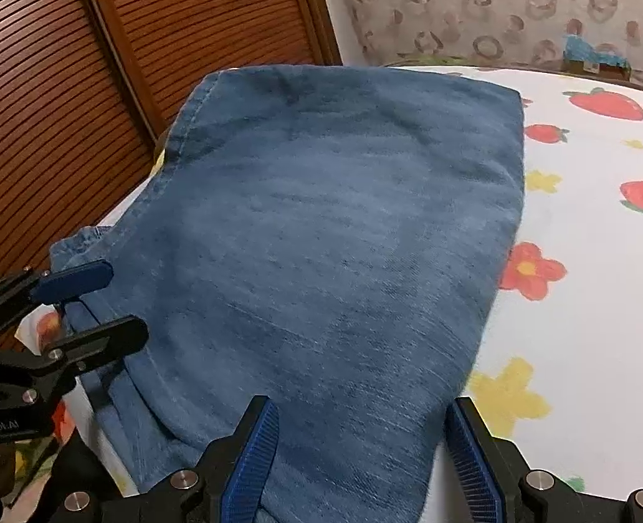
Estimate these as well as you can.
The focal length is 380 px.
**Question:** Can you tell me which is farther away, the surface at (x=179, y=299) or the surface at (x=168, y=107)?
**Answer:** The surface at (x=168, y=107)

**Question:** Is the surface at (x=178, y=250) less than 0.15 m from the camera? Return a boolean.
**Answer:** False

**Question:** Determine the additional camera distance of the surface at (x=523, y=247) over the surface at (x=561, y=494).
**Answer:** 0.106 m

**Question:** From the camera, how far is the surface at (x=173, y=110)?
**Answer:** 0.847 m

**Question:** Need depth of the surface at (x=379, y=42) from the camera.
**Answer:** 1.990 m

**Question:** What distance separates the surface at (x=179, y=299) from the surface at (x=379, y=42)?
**Answer:** 2.261 m

**Question:** What is the true 3D distance from the surface at (x=561, y=494) to the surface at (x=523, y=247)?
**Answer:** 0.128 m

